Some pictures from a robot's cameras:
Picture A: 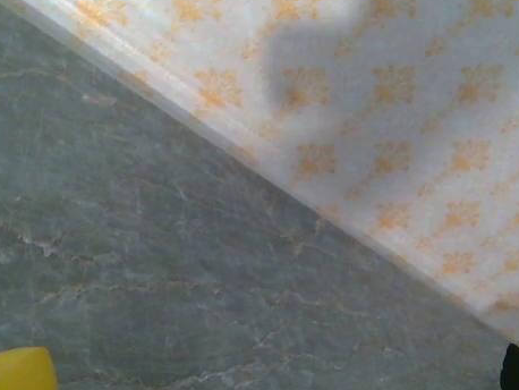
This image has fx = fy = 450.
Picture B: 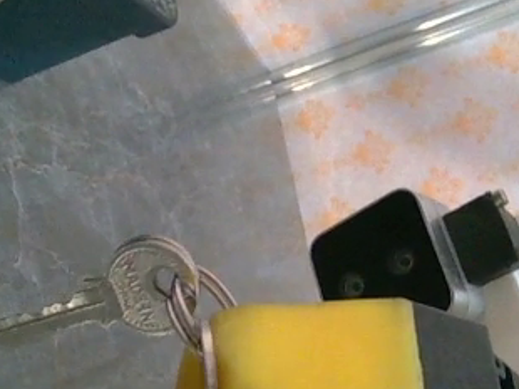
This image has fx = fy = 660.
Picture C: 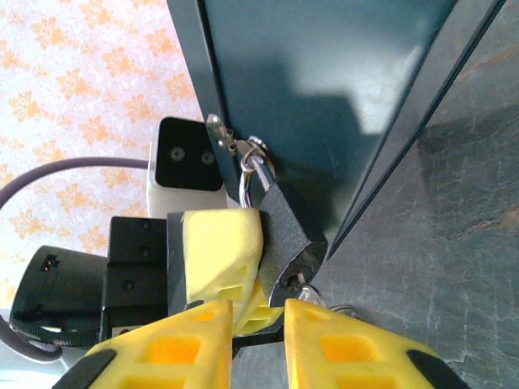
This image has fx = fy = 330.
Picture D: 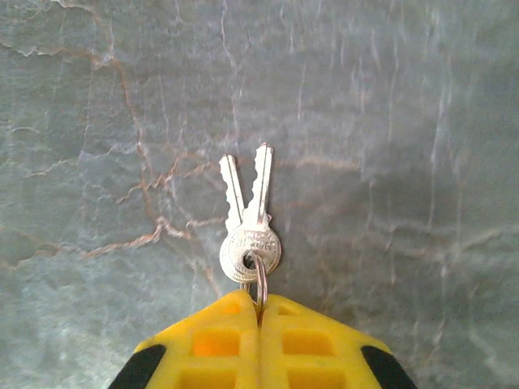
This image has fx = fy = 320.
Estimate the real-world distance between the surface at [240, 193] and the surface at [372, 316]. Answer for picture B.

43.5 centimeters

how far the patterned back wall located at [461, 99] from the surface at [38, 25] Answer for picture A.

43.7 centimeters

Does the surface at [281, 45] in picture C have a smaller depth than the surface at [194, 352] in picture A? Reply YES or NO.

YES

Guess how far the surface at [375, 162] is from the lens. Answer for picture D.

8.5 centimeters

